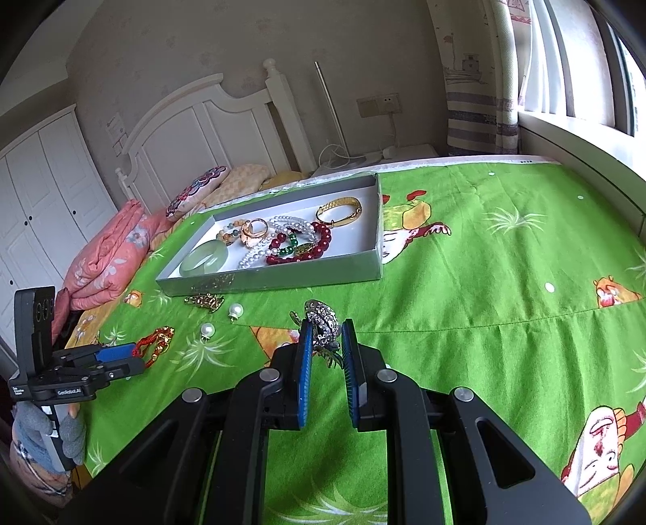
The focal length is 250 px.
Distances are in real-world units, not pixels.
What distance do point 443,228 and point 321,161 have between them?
947 mm

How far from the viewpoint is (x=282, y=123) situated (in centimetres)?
98.3

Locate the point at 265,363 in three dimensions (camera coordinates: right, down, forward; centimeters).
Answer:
(-4.5, 7.4, 17.7)

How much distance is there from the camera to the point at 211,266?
29.4cm

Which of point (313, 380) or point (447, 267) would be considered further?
point (447, 267)

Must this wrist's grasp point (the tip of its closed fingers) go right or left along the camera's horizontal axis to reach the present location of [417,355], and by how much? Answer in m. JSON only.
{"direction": "right", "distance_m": 0.058}

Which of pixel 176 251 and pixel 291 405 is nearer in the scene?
pixel 291 405

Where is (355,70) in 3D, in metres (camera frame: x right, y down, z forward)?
(0.125, -0.807, 0.784)

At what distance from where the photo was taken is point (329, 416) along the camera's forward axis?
0.432 ft

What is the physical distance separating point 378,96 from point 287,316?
1.015m

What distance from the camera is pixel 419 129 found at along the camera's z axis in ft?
2.923

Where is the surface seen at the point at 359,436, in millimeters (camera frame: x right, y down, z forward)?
(20, 95, 116)

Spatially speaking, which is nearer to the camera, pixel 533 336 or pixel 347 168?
pixel 533 336

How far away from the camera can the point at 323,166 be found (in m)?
1.034

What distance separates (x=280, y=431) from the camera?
0.131 metres

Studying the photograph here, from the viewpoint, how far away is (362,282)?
8.34 inches

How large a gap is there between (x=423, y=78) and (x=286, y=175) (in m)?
0.750

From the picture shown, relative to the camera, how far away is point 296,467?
4.30 inches

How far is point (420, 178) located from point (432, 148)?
69.3cm

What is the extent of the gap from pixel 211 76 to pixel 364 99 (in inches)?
28.99

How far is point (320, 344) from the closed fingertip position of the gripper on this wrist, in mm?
14

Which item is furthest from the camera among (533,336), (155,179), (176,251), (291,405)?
(155,179)

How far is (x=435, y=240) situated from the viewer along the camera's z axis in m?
0.218

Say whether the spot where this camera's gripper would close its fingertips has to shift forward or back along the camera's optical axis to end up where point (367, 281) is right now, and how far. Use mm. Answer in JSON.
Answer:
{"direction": "forward", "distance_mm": 82}

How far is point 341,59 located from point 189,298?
1.040 metres

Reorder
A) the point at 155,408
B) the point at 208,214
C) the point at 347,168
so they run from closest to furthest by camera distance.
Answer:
the point at 155,408 → the point at 208,214 → the point at 347,168

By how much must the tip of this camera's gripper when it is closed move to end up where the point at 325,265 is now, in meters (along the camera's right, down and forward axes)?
(-0.001, -0.038, 0.075)
